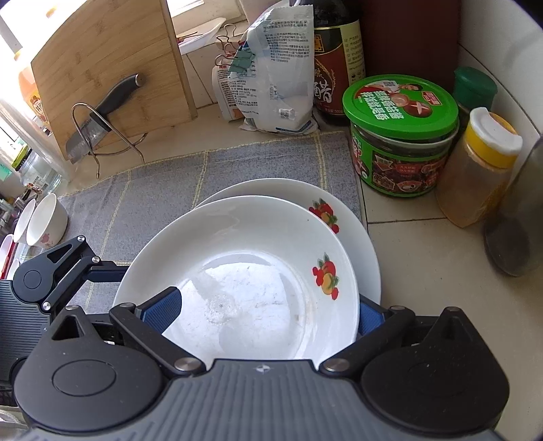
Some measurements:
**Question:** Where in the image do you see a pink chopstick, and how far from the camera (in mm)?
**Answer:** Not in view

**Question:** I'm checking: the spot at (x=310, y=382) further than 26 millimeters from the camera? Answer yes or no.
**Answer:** Yes

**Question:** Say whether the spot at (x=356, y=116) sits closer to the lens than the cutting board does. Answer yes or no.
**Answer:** Yes

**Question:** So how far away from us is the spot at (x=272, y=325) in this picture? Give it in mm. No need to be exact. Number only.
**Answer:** 141

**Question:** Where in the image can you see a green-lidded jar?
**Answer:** (x=400, y=136)

